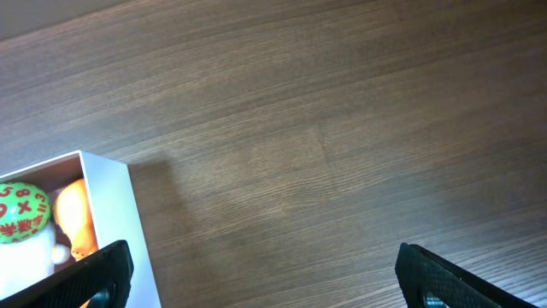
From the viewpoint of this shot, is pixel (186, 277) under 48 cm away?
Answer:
yes
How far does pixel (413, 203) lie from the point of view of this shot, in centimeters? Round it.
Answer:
around 35 cm
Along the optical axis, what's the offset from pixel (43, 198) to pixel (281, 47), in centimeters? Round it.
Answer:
around 11 cm
